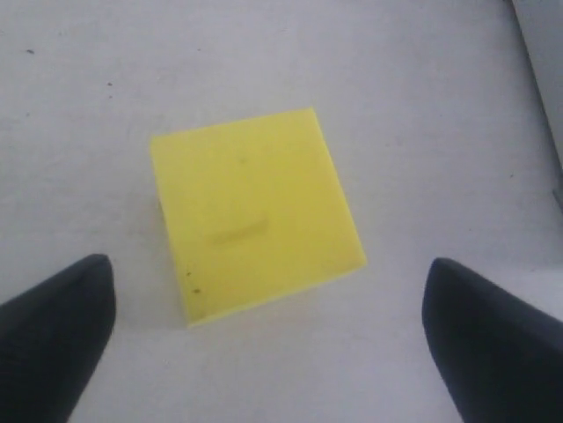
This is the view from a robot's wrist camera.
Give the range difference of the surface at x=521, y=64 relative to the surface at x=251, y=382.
8.7cm
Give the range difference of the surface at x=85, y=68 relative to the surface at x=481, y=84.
-4.0cm
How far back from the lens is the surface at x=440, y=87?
24.8cm
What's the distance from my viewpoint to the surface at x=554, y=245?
22.4cm
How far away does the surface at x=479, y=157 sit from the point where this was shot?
23.6cm
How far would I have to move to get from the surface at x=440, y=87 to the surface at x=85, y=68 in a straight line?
19.4cm
